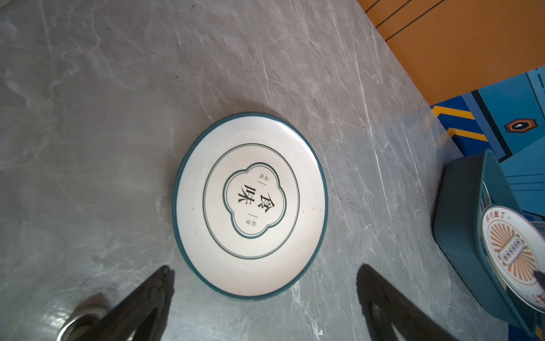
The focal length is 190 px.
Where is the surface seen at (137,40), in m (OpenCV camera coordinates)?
(-0.122, -0.113, 0.181)

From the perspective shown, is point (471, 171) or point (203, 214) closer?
point (203, 214)

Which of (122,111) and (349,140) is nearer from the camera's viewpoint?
(122,111)

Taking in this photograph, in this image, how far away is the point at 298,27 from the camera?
28.6 cm

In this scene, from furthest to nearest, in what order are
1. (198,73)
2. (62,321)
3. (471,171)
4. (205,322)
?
(471,171), (198,73), (205,322), (62,321)

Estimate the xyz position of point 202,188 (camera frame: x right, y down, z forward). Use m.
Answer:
(-0.062, 0.019, 0.186)

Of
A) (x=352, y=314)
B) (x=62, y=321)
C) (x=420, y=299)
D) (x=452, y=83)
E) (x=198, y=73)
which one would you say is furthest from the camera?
(x=452, y=83)

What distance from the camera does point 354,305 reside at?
271 mm

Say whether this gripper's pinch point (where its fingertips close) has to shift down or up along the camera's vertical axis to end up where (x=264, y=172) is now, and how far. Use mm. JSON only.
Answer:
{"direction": "up", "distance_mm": 46}

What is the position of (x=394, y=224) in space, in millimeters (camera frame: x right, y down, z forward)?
(229, 95, 339)

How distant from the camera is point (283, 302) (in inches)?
8.70

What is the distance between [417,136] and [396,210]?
0.185 metres

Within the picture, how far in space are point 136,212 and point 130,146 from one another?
0.055 meters

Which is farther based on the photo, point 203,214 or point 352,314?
point 352,314

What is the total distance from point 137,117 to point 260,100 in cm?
13.3

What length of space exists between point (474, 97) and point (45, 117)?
2.315 feet

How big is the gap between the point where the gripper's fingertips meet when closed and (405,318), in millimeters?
57

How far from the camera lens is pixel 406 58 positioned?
42.8cm

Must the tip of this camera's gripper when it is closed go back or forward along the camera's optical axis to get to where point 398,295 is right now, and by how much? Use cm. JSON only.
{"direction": "back", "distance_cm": 2.2}

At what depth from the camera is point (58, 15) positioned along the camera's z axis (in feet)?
0.511

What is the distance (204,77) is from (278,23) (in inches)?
5.58

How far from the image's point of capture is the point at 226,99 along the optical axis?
21.8 cm

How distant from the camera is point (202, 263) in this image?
171 mm

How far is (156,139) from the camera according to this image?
0.586 feet

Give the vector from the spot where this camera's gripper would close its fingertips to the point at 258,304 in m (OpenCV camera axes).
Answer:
(-0.007, 0.088, 0.112)

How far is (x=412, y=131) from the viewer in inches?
16.29

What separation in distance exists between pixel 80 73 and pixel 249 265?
0.222 metres
